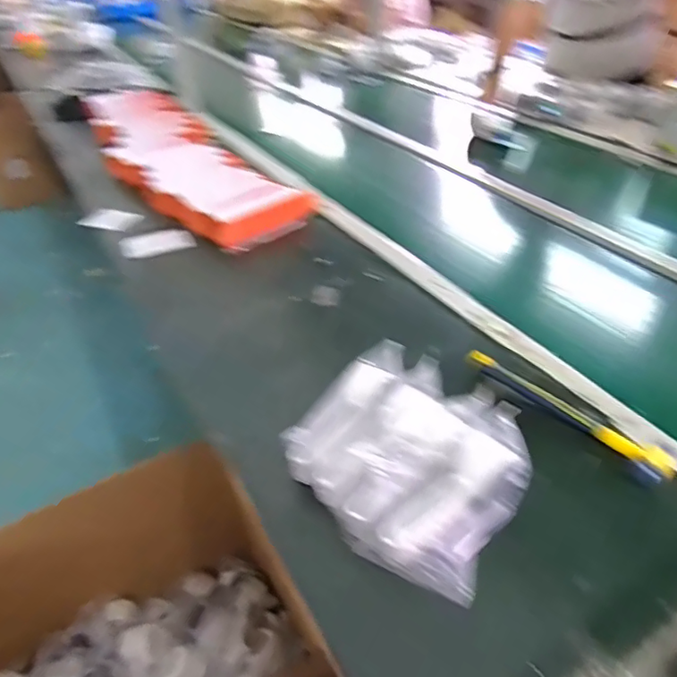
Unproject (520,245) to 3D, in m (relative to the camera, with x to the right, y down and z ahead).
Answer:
(0.635, -0.323, 1.945)

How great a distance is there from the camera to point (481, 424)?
0.568 metres

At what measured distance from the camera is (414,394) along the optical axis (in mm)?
602

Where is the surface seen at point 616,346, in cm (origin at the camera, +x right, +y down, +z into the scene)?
(87.3, 2.6, 174.8)

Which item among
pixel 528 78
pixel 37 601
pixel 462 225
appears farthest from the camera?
pixel 462 225

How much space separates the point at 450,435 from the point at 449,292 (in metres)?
0.354

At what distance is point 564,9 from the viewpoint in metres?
1.542

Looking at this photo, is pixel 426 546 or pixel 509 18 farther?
pixel 509 18

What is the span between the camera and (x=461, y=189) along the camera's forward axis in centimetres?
216.3

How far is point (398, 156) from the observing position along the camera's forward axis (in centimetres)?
239.1

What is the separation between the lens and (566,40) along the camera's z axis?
164.1 centimetres

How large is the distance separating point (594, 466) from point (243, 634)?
1.896 ft

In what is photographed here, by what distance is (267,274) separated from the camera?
108.6cm

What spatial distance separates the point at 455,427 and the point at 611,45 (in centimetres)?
150.5

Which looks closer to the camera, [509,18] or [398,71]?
[509,18]

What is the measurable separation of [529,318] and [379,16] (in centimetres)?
136.6

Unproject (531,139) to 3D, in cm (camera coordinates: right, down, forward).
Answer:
(62.6, -64.5, 181.7)

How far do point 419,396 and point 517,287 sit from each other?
4.851 feet

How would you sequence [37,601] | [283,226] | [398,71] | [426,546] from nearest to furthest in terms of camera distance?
1. [426,546]
2. [37,601]
3. [283,226]
4. [398,71]

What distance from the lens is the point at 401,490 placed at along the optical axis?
53.9cm

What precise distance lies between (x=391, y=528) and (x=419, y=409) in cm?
13.1

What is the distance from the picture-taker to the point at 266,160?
1.681 meters

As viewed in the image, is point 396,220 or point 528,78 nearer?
point 528,78
